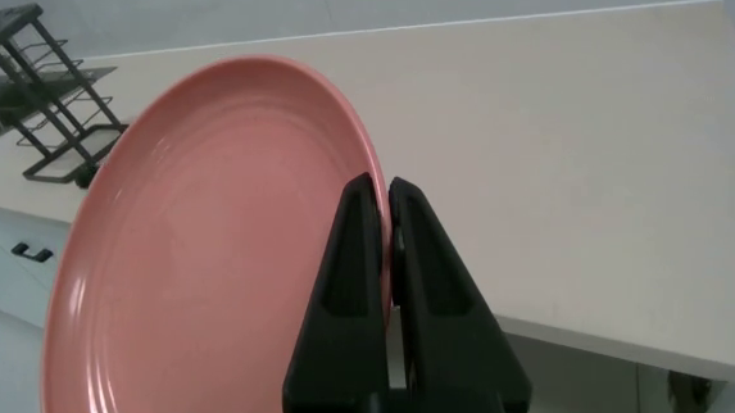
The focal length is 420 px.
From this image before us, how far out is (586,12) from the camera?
25.44 inches

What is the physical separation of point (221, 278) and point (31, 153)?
0.836 meters

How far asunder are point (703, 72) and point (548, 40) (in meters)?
0.197

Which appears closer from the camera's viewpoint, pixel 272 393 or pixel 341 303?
pixel 341 303

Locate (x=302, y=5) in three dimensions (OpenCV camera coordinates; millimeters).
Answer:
(-135, -411, 852)

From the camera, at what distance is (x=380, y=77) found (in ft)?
2.091

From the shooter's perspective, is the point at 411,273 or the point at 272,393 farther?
the point at 272,393

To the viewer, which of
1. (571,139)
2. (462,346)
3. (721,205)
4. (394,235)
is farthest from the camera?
(571,139)

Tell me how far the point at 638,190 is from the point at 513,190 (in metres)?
0.097

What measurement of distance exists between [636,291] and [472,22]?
566 millimetres

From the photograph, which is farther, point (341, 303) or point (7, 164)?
point (7, 164)

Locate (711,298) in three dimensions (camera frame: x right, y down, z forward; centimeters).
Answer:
(21.9, 5.8, 27.5)

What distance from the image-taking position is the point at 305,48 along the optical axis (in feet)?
2.686

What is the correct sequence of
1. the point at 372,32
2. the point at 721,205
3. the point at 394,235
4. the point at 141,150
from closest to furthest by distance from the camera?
1. the point at 394,235
2. the point at 141,150
3. the point at 721,205
4. the point at 372,32

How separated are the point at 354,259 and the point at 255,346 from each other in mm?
70

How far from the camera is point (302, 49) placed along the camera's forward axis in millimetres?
817

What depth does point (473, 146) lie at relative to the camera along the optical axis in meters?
0.451

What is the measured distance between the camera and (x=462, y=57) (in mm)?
625

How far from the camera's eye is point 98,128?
0.741m

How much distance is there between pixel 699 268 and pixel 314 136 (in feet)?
0.955

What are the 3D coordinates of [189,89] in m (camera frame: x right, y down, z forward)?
(-0.071, -0.047, 0.165)

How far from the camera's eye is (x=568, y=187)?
37.6 centimetres

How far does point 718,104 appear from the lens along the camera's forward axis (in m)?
0.418
